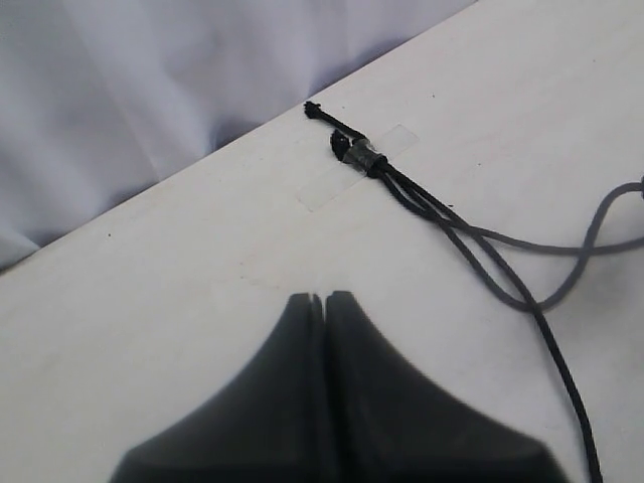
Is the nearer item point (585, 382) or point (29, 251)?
point (585, 382)

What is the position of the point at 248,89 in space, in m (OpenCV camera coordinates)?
(-0.076, -0.137, 0.523)

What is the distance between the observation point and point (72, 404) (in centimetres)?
40.2

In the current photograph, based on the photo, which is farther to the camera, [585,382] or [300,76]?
[300,76]

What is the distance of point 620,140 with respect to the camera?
489 millimetres

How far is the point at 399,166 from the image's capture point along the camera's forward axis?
0.503 meters

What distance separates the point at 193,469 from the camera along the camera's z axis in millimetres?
51

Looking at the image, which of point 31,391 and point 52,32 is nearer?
point 52,32

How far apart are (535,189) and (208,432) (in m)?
0.463

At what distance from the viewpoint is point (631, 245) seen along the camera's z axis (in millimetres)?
423

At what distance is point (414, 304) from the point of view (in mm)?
416

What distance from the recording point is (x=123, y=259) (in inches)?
18.76

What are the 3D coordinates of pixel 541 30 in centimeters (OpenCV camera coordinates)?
(26.4, -22.5, 59.7)

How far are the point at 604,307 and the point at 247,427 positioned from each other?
1.343 ft

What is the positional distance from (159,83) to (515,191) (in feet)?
1.132

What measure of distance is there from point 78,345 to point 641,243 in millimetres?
488

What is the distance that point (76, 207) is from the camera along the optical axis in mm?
491
